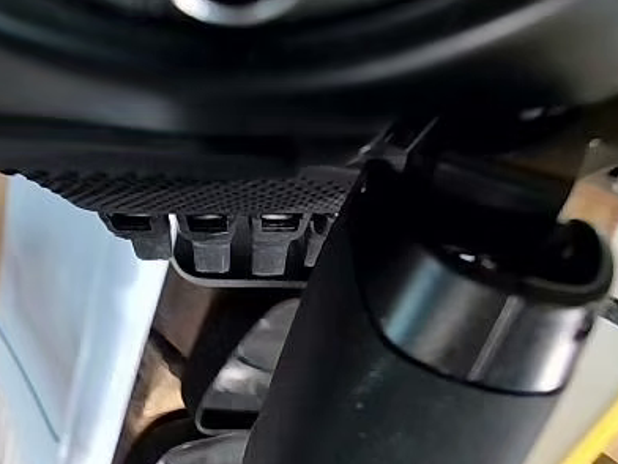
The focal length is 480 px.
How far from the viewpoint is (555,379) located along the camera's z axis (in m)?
0.054

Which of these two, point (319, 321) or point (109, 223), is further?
point (109, 223)

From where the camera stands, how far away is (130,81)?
4.8 centimetres

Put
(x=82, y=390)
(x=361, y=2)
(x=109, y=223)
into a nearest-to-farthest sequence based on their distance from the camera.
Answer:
1. (x=361, y=2)
2. (x=109, y=223)
3. (x=82, y=390)

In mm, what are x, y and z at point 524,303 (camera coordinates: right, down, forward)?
(21, 7, 50)

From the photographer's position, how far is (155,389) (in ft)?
1.161

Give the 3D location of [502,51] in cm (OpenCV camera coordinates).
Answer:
(1.7, -1.6, 4.8)

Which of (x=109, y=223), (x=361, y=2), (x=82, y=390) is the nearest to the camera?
(x=361, y=2)

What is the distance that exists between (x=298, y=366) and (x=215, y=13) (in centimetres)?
4.2

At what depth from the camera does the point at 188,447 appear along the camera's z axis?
366 mm

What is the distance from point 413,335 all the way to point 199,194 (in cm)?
5.6

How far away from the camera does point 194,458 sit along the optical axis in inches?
14.80

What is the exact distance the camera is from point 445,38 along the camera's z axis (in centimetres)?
4.7

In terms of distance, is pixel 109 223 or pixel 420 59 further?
pixel 109 223

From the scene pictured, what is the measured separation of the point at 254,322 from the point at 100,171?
0.852 ft

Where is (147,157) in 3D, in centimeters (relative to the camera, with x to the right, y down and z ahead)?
(-1.9, -0.9, 5.7)

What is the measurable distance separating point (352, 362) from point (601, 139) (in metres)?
0.034

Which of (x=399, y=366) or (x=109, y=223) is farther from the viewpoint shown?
(x=109, y=223)

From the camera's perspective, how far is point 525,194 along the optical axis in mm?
54

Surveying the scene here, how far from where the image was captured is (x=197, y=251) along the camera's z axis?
0.472ft

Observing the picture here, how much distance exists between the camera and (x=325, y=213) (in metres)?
0.114

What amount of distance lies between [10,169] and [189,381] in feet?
0.938

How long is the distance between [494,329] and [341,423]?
21mm
